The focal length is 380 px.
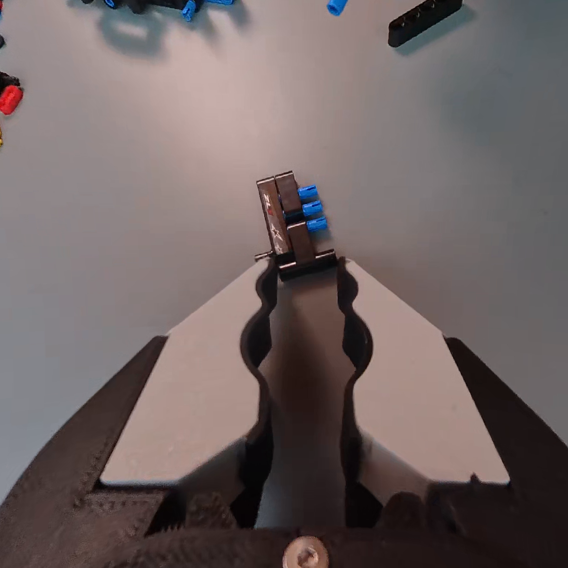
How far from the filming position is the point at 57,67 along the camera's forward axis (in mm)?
221

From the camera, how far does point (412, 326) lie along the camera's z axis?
9.7cm

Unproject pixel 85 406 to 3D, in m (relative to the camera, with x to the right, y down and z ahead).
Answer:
(-0.039, 0.025, 0.078)

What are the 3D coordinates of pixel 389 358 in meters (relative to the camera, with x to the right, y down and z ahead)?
(0.025, 0.017, 0.087)

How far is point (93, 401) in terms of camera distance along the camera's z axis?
80mm

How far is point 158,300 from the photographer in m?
0.169

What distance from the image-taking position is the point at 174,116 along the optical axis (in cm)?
19.6

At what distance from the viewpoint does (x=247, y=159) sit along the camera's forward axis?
0.592 feet

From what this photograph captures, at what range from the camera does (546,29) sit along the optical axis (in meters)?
0.168

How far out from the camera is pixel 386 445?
6.7 centimetres

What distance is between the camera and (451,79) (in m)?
0.171

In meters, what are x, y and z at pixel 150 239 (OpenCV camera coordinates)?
(-0.059, -0.019, 0.178)
